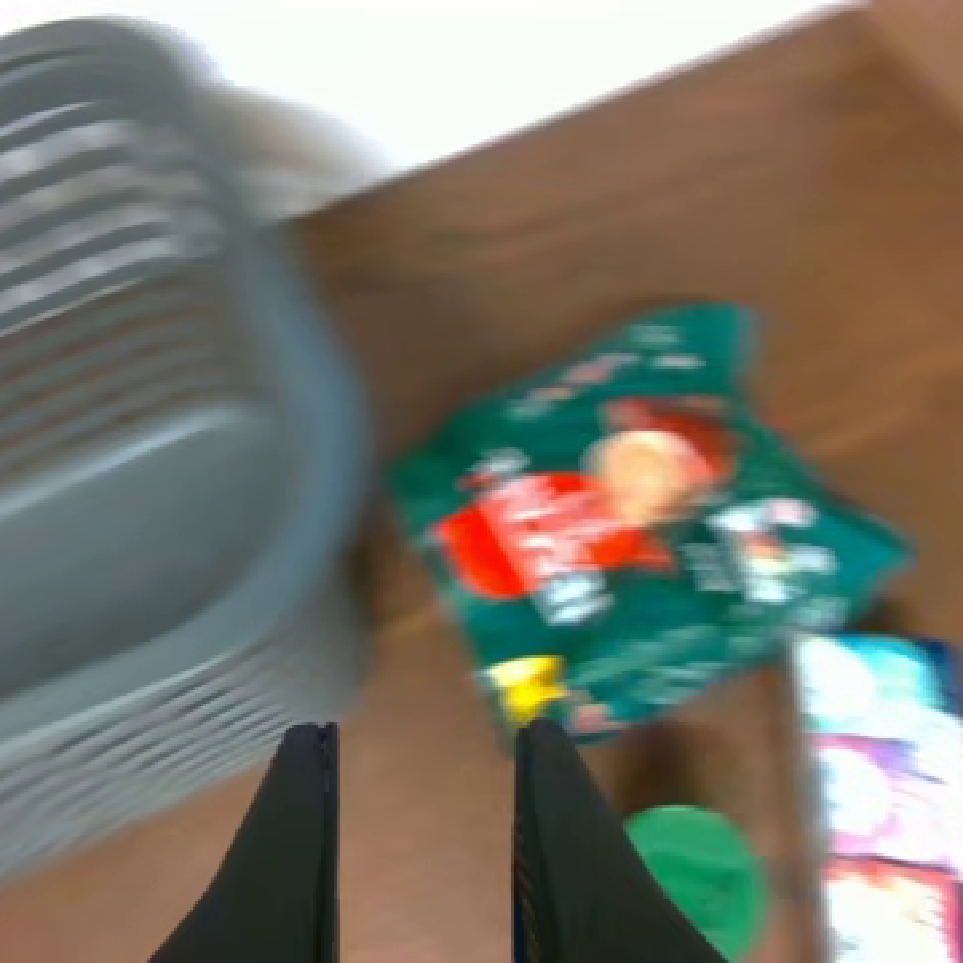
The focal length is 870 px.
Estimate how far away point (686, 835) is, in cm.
36.8
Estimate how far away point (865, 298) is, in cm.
57.5
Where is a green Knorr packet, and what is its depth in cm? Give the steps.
Pixel: (637, 539)
Edges: (460, 618), (787, 446)
Size in pixels = sqrt((787 - 460)**2 + (618 - 446)**2) = 369 px
Actual size ~ 19.6 cm
Distance from the camera = focal length * actual size / size in pixels = 870 * 19.6 / 369 = 46.2 cm
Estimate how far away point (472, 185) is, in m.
0.668
